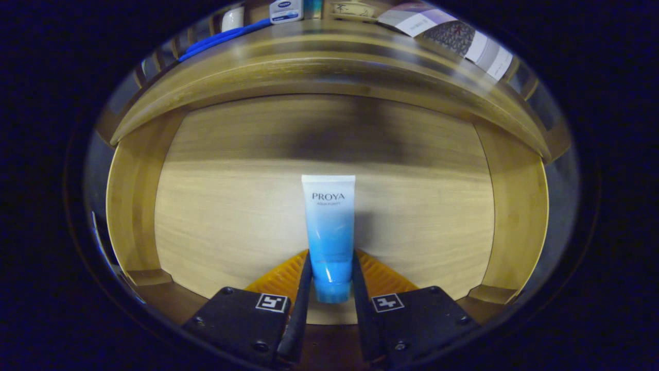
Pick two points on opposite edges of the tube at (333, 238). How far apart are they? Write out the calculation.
True size: about 3.0 cm
Edge pixels: (308, 238), (353, 239)
Apparent size = sqrt((353 - 308)^2 + (239 - 238)^2) = 45 px
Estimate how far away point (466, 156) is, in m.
0.155
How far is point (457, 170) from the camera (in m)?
0.150
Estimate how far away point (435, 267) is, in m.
0.125
